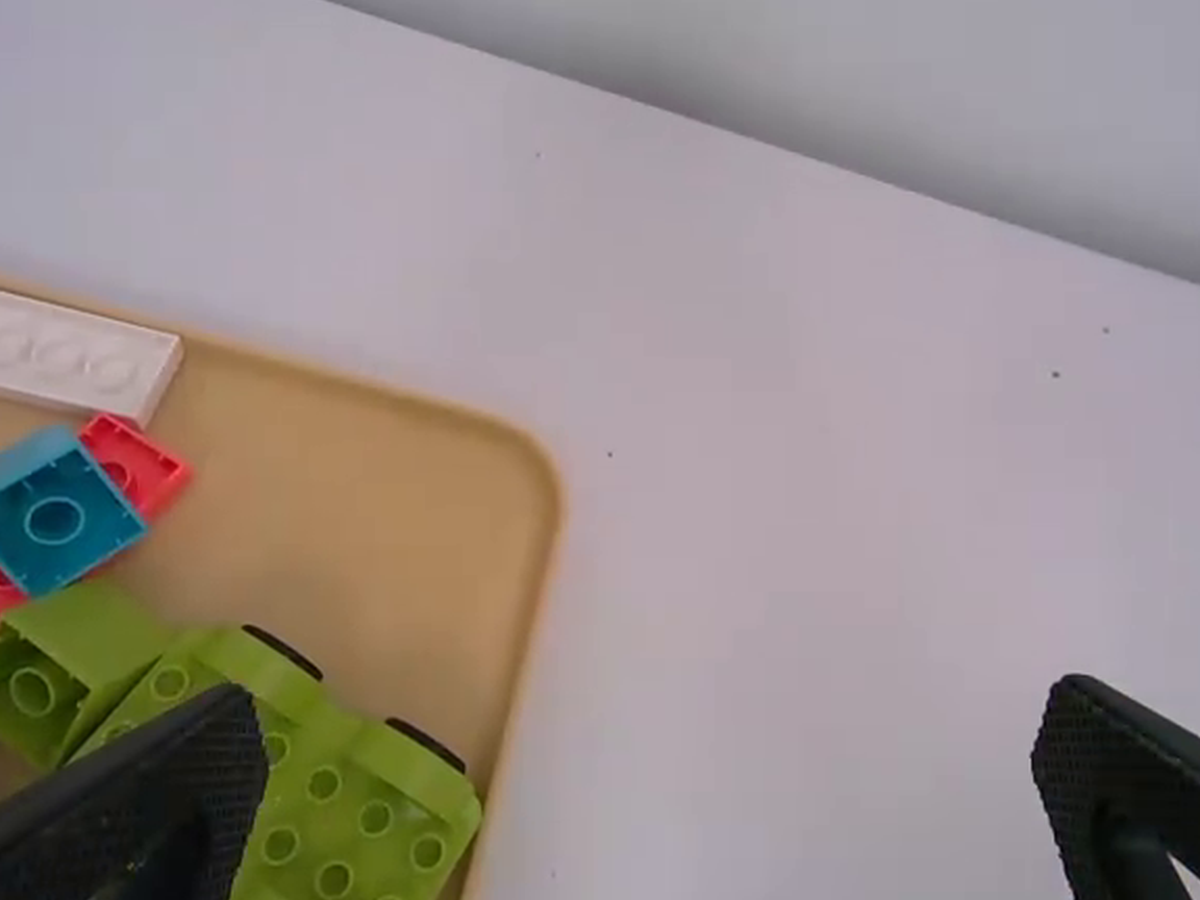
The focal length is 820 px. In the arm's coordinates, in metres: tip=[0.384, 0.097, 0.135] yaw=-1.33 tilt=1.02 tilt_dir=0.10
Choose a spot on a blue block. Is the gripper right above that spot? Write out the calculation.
Blue block: at (53, 517)
Going straight down, the gripper lands at: (528, 846)
Offset right in the picture ≈ -0.135 m
Offset up in the picture ≈ 0.072 m
Picture right, in the arm's axes = (cos(yaw), sin(yaw)) = (cos(-1.33), sin(-1.33)) = (0.238, -0.971)
Picture up, in the arm's axes = (-sin(yaw), cos(yaw)) = (0.971, 0.238)
Move = offset right * picture right + offset up * picture up = -0.135 * (0.238, -0.971) + 0.072 * (0.971, 0.238) = (0.038, 0.148) m
New position = tip + move = (0.384, 0.097) + (0.038, 0.148) = (0.422, 0.245) m
Distance to move = sqrt(0.038^2 + 0.148^2) = 0.153 m
Lined up (within 0.02 m)? 0.153 >= 0.02, so no
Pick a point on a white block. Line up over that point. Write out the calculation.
White block: at (65, 355)
Going straight down, the gripper lands at: (528, 846)
Offset right in the picture ≈ -0.158 m
Offset up in the picture ≈ 0.133 m
Picture right, in the arm's axes = (cos(yaw), sin(yaw)) = (cos(-1.33), sin(-1.33)) = (0.238, -0.971)
Picture up, in the arm's axes = (-sin(yaw), cos(yaw)) = (0.971, 0.238)
Move = offset right * picture right + offset up * picture up = -0.158 * (0.238, -0.971) + 0.133 * (0.971, 0.238) = (0.092, 0.185) m
New position = tip + move = (0.384, 0.097) + (0.092, 0.185) = (0.476, 0.282) m
Distance to move = sqrt(0.092^2 + 0.185^2) = 0.207 m
Lined up before the move (within 0.02 m)? 0.207 >= 0.02, so no
